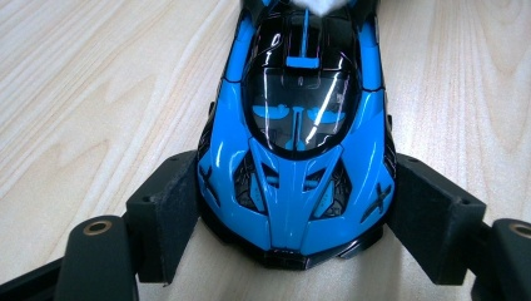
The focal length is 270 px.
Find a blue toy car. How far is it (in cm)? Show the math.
Position in the image: (297, 159)
Edges: (202, 134), (390, 134)
Apparent span = 390 − 202 = 188 px
Physical span ≈ 6.0 cm
Distance = focal length × physical span ÷ apparent span = 270 × 6.0 ÷ 188 = 8.6 cm
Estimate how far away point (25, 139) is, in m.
0.131
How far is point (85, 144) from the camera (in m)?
0.127
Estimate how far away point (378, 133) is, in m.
0.084
